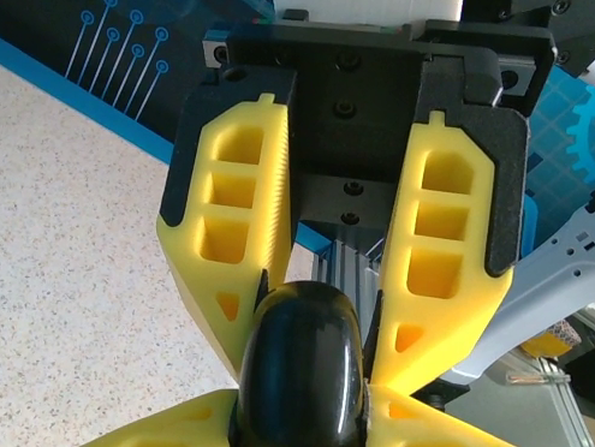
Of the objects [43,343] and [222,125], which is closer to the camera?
[222,125]

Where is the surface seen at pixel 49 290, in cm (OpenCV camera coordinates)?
(-23.1, 6.2, 42.9)

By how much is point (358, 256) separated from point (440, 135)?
68.9 centimetres

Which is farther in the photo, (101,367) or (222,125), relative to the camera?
(101,367)

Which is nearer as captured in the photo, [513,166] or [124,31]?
[513,166]

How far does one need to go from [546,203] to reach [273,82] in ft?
2.353

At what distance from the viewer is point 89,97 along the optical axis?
66.9 centimetres

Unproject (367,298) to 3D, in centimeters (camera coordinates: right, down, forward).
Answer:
(10.8, 11.7, 72.2)

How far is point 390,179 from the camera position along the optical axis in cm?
15.3

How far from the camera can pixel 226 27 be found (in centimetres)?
14.3

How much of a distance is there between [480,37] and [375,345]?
0.090 m

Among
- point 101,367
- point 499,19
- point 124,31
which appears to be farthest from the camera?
point 124,31

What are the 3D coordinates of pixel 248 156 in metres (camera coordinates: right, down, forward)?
(-0.013, -0.017, 0.120)

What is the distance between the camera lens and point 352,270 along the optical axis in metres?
0.750

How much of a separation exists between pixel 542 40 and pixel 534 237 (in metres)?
0.704

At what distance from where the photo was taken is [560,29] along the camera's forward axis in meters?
0.185

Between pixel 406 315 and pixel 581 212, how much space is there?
14.41 inches

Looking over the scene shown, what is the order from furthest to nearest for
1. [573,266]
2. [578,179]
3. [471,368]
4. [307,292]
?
[578,179], [471,368], [573,266], [307,292]

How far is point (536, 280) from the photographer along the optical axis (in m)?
0.403

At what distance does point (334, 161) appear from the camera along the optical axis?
15.2 cm

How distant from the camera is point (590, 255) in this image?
1.222 feet

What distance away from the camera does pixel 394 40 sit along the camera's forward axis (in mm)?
124

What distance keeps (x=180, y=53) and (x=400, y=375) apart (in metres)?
0.630
